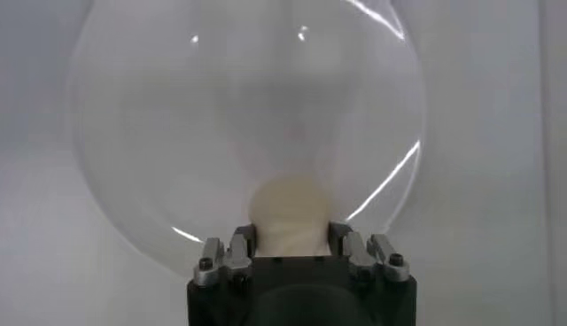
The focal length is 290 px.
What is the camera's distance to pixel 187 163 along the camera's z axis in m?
0.265

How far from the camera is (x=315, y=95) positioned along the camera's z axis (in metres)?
0.280

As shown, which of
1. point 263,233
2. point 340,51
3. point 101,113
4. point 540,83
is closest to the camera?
point 263,233

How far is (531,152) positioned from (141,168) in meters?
0.397

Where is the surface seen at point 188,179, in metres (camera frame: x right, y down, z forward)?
(-0.089, 0.012, 0.265)

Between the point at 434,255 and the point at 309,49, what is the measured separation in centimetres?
24.1

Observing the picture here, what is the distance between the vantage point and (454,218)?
302mm

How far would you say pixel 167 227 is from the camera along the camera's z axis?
26.3cm

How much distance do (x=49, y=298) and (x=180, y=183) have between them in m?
0.149

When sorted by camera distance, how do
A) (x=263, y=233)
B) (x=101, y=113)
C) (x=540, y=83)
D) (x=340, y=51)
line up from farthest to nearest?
(x=540, y=83) → (x=340, y=51) → (x=101, y=113) → (x=263, y=233)

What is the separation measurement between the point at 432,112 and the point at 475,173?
0.257 ft

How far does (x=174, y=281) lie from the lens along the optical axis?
268 mm

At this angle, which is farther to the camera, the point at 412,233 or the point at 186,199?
the point at 412,233

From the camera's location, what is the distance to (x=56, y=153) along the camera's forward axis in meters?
0.255

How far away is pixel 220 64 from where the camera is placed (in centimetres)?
26.8

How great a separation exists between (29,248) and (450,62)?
1.420 ft

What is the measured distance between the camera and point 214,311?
0.119 metres

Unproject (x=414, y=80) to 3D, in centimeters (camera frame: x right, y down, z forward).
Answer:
(12.6, -8.5, 28.9)

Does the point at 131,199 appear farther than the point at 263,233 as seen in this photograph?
Yes

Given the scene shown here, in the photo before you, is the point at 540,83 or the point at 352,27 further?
the point at 540,83

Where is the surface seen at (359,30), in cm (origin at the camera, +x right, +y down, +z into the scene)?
(7.0, -13.2, 28.4)

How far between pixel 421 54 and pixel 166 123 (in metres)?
0.258

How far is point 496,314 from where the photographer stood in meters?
0.312
